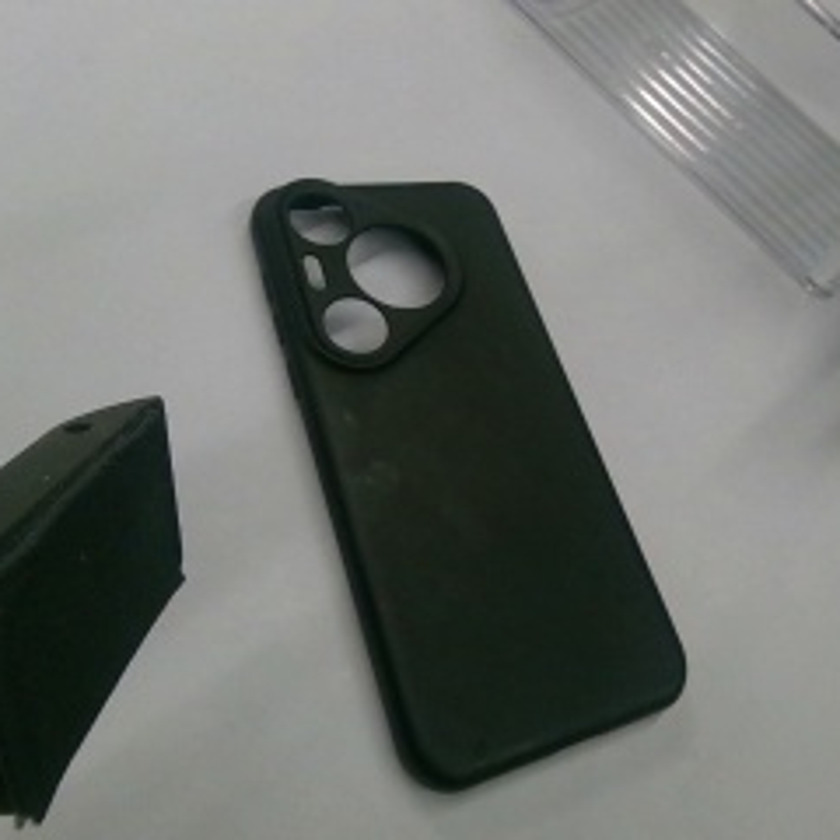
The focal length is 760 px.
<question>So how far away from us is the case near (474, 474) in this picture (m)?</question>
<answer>around 0.195 m</answer>
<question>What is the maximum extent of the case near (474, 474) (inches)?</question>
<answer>around 6.3 in</answer>
